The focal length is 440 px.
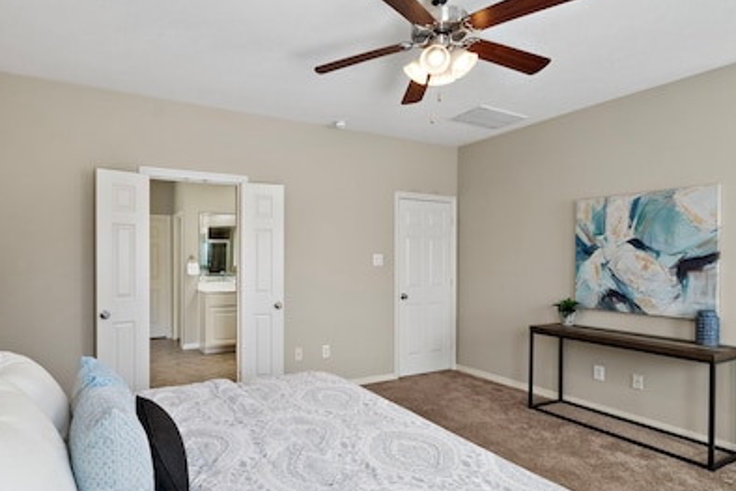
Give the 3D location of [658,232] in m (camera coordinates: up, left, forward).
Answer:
(0.09, -2.14, 3.72)

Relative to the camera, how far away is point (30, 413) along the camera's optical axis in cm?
105

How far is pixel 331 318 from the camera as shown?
14.5 ft

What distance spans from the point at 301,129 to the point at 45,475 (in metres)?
3.80

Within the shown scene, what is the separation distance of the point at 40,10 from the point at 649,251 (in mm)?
4396

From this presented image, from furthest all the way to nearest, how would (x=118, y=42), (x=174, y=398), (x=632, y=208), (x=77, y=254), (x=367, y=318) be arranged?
(x=367, y=318), (x=632, y=208), (x=77, y=254), (x=118, y=42), (x=174, y=398)

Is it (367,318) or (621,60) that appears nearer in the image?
(621,60)

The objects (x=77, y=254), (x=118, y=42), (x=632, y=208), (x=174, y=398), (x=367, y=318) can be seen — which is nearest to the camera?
(x=174, y=398)

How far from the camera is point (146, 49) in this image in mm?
2690

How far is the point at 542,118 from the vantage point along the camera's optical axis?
4.47 metres

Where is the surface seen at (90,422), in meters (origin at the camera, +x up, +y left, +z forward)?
(-0.50, 0.78, 1.11)

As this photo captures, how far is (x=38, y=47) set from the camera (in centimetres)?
257

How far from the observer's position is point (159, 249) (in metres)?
6.63

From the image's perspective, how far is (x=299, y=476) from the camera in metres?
1.43

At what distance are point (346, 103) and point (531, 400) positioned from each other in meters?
3.05

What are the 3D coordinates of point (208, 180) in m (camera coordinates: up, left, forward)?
(0.57, 1.43, 3.72)

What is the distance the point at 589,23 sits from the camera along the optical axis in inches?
108

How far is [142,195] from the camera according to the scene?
3.28m

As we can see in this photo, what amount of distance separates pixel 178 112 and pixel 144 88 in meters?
0.35

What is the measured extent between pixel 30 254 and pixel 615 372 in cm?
471

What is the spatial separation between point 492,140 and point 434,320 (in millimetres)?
2056

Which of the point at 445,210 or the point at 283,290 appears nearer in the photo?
the point at 283,290
